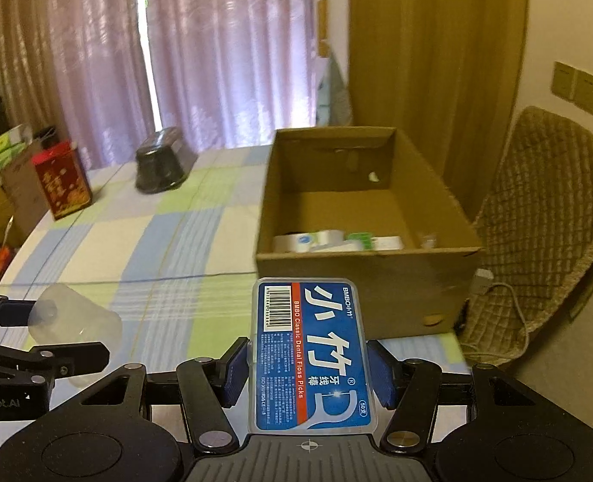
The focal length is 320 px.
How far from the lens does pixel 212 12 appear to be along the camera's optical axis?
3.968 ft

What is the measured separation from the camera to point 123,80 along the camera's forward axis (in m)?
1.338

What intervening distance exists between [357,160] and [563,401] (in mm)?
788

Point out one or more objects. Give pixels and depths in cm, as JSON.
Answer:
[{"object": "floss-pick case", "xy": [310, 355], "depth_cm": 12.2}, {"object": "cardboard box", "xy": [366, 213], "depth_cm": 54.0}]

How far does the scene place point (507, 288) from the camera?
717 mm

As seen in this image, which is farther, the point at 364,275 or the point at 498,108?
the point at 498,108

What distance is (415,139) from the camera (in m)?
0.805

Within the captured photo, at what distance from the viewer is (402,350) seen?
0.329m

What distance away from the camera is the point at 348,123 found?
639 mm

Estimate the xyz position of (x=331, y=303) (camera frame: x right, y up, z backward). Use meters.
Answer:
(0.016, -0.028, -0.140)

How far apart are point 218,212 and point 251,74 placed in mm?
1145

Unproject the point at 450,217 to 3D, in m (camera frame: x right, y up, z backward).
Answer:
(0.172, 0.030, -0.333)

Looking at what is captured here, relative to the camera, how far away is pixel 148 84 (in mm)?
1364

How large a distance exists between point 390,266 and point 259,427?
20.2cm

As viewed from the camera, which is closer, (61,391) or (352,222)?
(61,391)

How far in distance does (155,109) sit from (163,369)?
1520 mm

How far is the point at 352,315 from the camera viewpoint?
13.6 centimetres
